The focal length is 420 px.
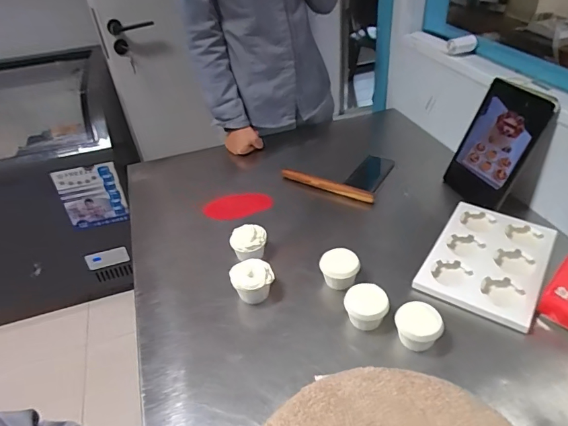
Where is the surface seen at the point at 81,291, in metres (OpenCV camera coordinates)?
(-0.840, 0.328, 1.762)

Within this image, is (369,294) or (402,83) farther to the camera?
(402,83)

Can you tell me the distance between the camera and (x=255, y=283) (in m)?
0.681

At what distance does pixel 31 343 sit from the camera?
5.315 feet

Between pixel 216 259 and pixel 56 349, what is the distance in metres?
1.144

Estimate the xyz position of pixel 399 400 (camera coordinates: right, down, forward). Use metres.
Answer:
(0.119, 0.193, 0.433)

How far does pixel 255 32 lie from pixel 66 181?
0.874 m

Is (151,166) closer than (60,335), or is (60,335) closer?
(151,166)

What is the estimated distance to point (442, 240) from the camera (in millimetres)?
771

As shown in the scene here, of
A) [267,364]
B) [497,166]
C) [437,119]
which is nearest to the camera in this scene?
[267,364]

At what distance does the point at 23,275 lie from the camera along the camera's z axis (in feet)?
5.300

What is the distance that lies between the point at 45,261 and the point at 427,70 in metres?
1.490

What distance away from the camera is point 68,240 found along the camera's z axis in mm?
1603

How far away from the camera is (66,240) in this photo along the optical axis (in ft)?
5.252

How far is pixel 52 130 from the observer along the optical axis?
1842mm

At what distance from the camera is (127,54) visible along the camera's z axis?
1518 mm

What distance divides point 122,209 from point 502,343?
4.388ft

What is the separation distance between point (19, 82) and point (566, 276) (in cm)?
206.2

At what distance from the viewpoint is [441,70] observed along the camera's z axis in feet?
3.403

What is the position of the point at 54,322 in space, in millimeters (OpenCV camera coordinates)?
(-918, 440, 1702)

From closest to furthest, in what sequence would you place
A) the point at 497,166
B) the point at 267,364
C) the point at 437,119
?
the point at 267,364 < the point at 497,166 < the point at 437,119

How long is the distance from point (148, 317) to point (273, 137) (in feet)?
2.104

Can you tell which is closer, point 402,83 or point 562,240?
point 562,240
